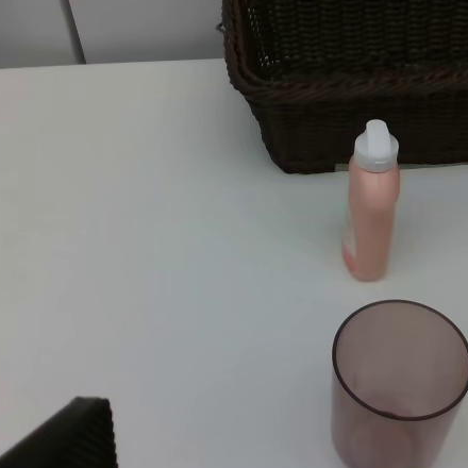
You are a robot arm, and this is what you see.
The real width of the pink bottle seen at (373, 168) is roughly 3 cm.
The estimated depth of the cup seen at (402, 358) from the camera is 37 cm.
